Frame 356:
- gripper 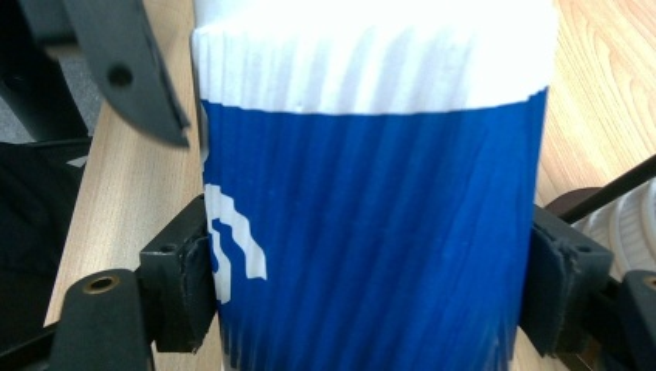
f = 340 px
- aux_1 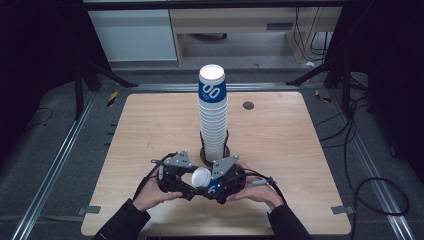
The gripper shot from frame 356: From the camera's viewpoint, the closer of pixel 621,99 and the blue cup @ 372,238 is the blue cup @ 372,238.
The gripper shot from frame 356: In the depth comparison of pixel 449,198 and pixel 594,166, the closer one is pixel 449,198.
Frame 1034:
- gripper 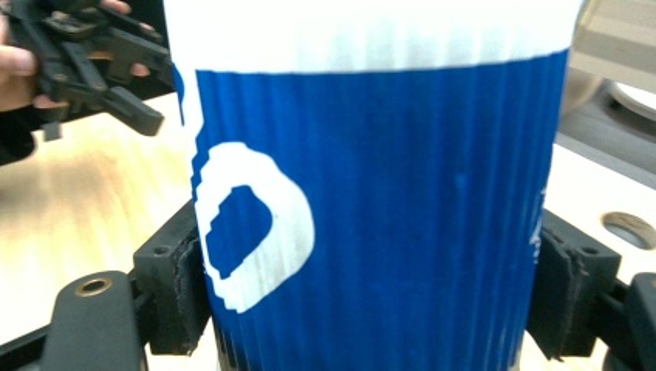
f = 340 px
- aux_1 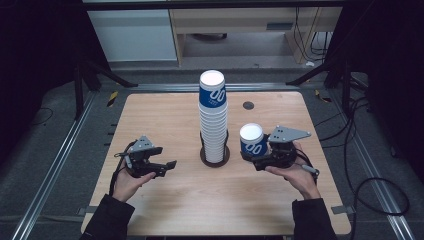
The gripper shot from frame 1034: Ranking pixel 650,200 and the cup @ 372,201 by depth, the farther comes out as pixel 650,200.
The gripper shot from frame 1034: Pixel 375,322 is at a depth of 5.2 cm.
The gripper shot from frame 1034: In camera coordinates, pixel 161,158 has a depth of 41.3 cm.
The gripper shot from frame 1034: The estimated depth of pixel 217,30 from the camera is 4.4 cm.
